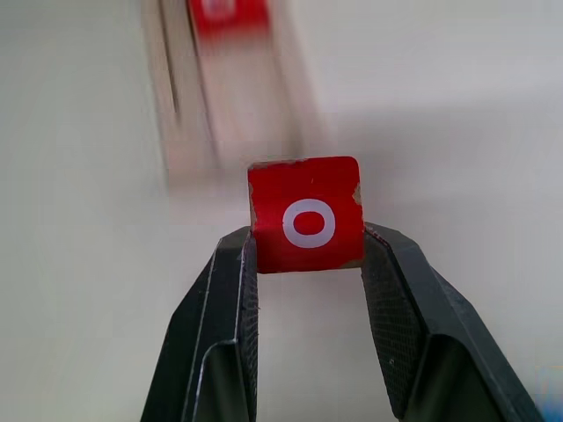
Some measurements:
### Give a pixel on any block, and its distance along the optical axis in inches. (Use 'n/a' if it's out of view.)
(305, 215), 3.7in

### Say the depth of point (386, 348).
Its depth is about 3.0in.

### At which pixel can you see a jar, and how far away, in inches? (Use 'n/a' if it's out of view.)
n/a

